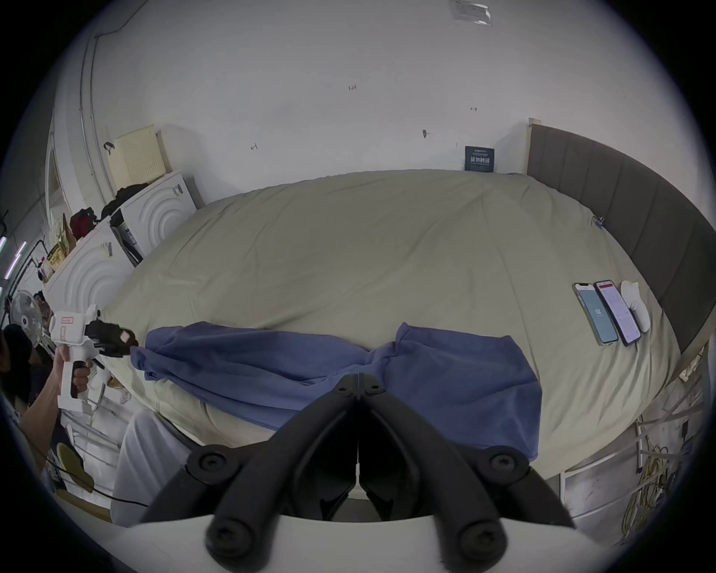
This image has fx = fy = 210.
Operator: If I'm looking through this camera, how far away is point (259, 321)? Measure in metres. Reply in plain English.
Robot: Seen from the camera, point (259, 321) lies at a depth of 0.336 metres.
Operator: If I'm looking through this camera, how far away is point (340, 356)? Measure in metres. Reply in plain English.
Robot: Seen from the camera, point (340, 356) lies at a depth of 0.265 metres.
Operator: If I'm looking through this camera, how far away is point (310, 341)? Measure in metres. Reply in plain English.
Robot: Seen from the camera, point (310, 341) lies at a depth of 0.280 metres.
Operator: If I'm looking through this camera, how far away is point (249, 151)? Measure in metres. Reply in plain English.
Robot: Seen from the camera, point (249, 151) lies at a depth of 1.025 metres.
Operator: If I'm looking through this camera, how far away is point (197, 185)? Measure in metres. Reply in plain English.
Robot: Seen from the camera, point (197, 185) lies at a depth of 1.195 metres.
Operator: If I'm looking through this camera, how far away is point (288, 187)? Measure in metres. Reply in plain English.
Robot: Seen from the camera, point (288, 187) lies at a depth of 0.956 metres.
